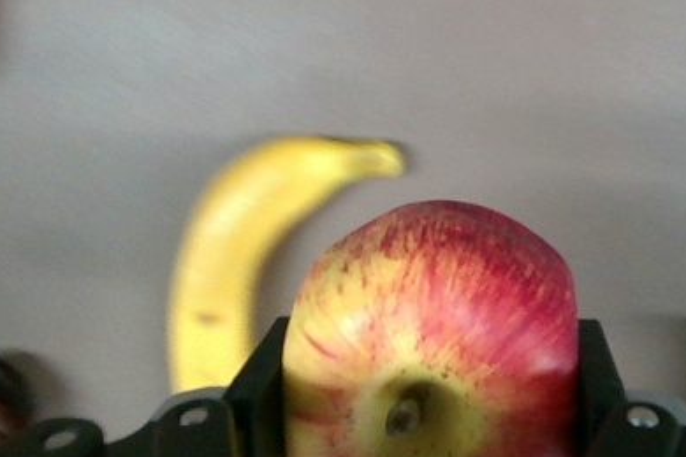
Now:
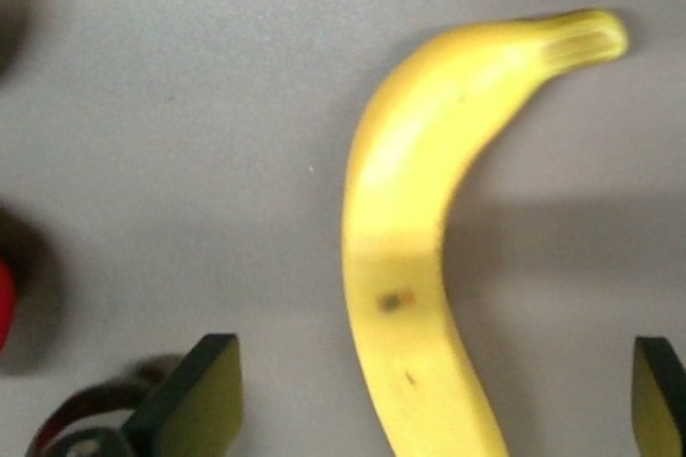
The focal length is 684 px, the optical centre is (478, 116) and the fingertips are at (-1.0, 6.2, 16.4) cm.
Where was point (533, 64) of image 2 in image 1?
[338, 171]
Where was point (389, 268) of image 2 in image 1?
[212, 293]
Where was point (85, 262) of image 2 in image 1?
out of view
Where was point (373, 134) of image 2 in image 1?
[217, 200]
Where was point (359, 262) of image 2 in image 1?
[191, 287]
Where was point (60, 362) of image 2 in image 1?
out of view
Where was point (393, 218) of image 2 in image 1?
[222, 260]
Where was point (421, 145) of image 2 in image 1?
[250, 212]
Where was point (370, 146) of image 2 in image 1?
[213, 208]
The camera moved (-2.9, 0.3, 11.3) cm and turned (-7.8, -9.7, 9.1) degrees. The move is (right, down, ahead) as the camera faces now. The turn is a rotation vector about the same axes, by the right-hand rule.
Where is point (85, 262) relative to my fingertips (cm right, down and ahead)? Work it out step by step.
Match in image 1: out of view, so can't triangulate
Depth by eye ~ 26.4 cm
Right of the camera ~ -15.4 cm
Down from the camera ~ 5.7 cm
From the fingertips = (right, down, depth) - fingertips = (-15.4, 5.7, 26.4) - (-1.0, 6.2, 16.4) = (-14.4, -0.5, 10.0) cm
If I closed now, would that point be between the fingertips? no
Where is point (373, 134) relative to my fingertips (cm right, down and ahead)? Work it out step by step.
Match in image 1: (217, 200)
Lens distortion: small, but there's too little parallax to triangulate reliably
Depth by eye ~ 20.9 cm
Right of the camera = (x - centre x) * depth / focal length = (373 - 478) * 20.9 / 684 = -3.2 cm
Down from the camera = (y - centre y) * depth / focal length = (134 - 116) * 20.9 / 684 = 0.5 cm
From the fingertips = (right, down, depth) - fingertips = (-3.2, 0.5, 20.9) - (-1.0, 6.2, 16.4) = (-2.2, -5.7, 4.5) cm
If I closed now, would that point be between the fingertips? no
